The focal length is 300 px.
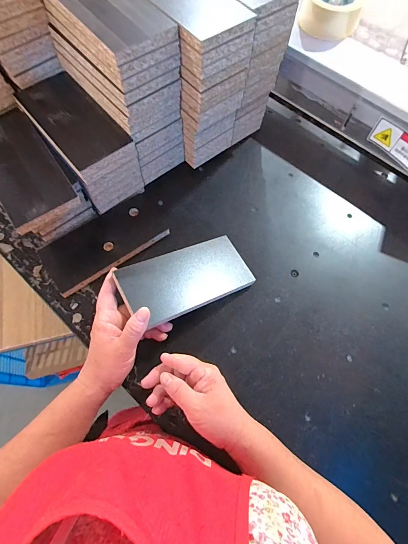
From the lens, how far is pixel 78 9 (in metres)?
0.385

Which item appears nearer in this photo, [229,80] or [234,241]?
[229,80]

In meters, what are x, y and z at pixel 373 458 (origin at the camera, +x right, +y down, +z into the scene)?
(0.218, 0.240, 0.393)

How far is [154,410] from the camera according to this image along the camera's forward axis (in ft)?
1.219

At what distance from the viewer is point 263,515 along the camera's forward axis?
0.779 ft

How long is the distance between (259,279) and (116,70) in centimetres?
34.1

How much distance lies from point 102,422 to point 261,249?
46.0 centimetres

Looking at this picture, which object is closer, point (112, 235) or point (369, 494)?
point (369, 494)

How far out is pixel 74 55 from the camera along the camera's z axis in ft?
1.437

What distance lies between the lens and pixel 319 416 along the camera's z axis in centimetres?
40.6

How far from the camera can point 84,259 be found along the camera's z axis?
1.581 feet

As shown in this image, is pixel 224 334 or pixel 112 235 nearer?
pixel 224 334

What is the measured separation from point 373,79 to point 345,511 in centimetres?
62.7

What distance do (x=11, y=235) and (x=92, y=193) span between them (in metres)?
0.172

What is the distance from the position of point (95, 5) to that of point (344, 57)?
415mm

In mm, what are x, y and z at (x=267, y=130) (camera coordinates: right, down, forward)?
(131, -288, 622)

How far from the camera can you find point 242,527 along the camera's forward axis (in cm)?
22.6

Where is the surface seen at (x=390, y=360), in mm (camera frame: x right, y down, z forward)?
(270, 129, 442)

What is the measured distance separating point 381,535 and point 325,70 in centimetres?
65.2

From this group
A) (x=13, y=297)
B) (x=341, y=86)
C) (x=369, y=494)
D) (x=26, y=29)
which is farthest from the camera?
(x=13, y=297)

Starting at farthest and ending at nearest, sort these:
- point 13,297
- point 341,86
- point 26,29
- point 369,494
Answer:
point 13,297 > point 341,86 > point 26,29 > point 369,494

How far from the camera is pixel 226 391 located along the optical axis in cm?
35.6

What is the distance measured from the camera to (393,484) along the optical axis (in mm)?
384
